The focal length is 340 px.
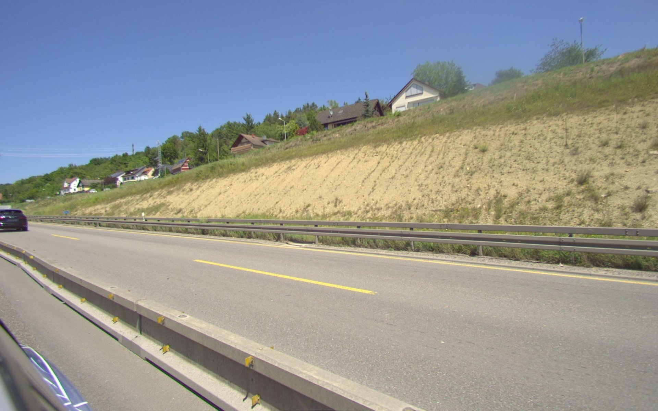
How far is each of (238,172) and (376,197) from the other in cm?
1963

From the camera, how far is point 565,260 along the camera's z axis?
7863 millimetres

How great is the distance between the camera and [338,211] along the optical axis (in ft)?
59.8

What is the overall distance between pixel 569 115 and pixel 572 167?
527 cm

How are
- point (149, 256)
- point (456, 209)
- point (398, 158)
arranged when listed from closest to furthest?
point (149, 256), point (456, 209), point (398, 158)

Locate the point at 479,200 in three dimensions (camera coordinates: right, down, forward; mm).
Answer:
(6387, -163, 13995)

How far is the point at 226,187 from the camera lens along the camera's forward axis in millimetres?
31125

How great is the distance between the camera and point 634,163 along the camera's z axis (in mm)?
12271

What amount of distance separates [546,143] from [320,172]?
1340 centimetres

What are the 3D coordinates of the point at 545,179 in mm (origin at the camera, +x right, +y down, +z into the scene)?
(8739, -952, 13463)

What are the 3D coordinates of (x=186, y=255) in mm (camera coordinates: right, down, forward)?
(-4462, 1626, 11100)

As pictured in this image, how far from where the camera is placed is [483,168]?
1606 cm

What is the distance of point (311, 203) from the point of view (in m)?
20.5

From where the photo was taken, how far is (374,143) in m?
24.5

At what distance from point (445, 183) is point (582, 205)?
5619 millimetres

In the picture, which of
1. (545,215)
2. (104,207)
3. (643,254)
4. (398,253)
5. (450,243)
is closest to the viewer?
(643,254)

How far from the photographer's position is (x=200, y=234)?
61.2 ft

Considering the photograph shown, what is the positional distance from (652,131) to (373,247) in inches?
477

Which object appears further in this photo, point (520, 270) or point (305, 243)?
point (305, 243)

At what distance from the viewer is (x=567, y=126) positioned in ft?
52.5

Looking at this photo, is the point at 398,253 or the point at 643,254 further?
the point at 398,253

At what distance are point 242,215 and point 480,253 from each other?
1745 centimetres

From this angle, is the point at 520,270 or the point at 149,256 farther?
the point at 149,256
